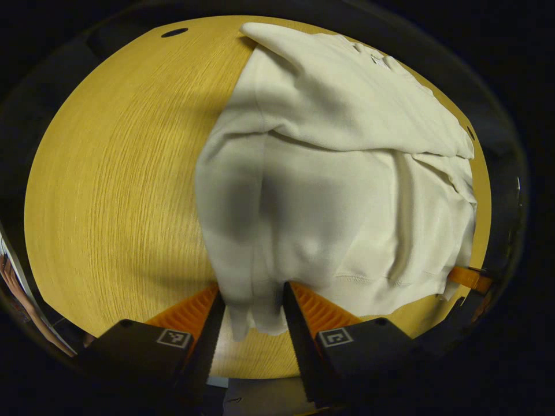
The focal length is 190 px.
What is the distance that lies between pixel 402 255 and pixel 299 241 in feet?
0.374

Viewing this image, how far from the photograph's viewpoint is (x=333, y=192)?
13.3 cm

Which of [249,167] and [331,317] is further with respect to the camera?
[249,167]

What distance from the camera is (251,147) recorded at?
132 millimetres

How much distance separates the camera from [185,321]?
72mm

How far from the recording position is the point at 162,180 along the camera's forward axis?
126mm

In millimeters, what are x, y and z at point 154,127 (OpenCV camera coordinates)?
(-104, -82, 121)

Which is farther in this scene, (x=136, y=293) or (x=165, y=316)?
(x=136, y=293)

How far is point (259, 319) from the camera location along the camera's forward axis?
136 millimetres

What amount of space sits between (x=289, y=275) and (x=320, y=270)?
2.5 centimetres

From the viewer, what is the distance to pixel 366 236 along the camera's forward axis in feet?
0.482

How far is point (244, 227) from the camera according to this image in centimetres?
13.1

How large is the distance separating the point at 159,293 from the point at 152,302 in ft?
0.064

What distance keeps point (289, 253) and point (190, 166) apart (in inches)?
4.24

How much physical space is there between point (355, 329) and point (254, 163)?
13.4 cm

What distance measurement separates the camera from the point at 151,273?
0.127 metres

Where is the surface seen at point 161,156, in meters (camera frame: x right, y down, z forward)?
(-0.094, -0.049, 0.124)

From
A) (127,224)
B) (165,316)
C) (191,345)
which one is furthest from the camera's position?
(127,224)

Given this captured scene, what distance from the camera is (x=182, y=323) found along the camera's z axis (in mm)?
69

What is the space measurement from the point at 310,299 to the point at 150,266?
0.136m

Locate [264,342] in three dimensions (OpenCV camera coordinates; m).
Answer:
(-0.009, 0.168, 0.152)

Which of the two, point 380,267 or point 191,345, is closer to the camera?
point 191,345

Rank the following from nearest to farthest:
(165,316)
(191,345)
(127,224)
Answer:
(191,345) < (165,316) < (127,224)
